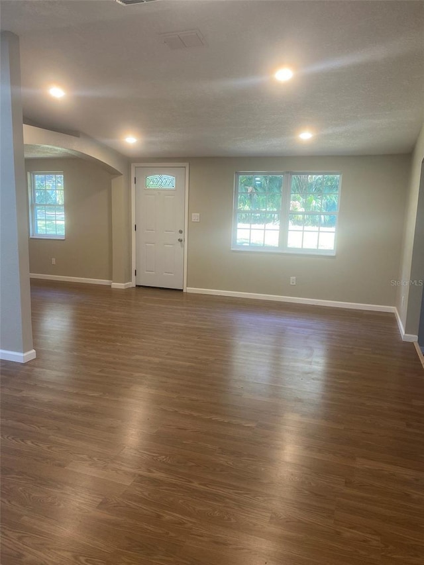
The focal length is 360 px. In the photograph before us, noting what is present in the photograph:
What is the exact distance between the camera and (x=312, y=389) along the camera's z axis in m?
2.85

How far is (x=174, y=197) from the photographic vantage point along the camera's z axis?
634cm

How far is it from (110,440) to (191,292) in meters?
4.39

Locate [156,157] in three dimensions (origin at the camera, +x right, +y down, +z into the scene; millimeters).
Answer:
(-963, -2180, 6258)

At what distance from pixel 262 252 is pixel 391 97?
2.92 metres

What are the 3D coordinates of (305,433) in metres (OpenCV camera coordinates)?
(0.58, 0.94, 2.24)

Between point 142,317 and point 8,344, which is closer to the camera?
point 8,344

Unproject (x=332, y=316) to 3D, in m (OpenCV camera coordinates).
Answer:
(1.69, 0.48, 5.05)

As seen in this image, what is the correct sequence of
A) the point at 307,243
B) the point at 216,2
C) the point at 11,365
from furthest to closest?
the point at 307,243
the point at 11,365
the point at 216,2

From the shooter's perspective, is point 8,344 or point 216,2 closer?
point 216,2

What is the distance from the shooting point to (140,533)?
148 cm

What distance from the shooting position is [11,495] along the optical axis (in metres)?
1.67

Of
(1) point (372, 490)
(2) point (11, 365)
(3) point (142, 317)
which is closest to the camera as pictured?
(1) point (372, 490)

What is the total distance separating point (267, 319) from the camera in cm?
483

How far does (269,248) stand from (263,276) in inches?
19.1

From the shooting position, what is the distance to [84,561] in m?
1.35

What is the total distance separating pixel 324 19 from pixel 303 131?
206 centimetres

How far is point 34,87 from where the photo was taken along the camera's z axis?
13.1 ft

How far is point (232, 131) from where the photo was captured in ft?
15.6

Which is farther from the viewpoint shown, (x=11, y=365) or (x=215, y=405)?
(x=11, y=365)

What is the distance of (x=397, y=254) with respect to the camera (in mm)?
5281

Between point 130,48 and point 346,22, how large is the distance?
172 centimetres

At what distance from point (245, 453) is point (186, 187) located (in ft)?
16.3
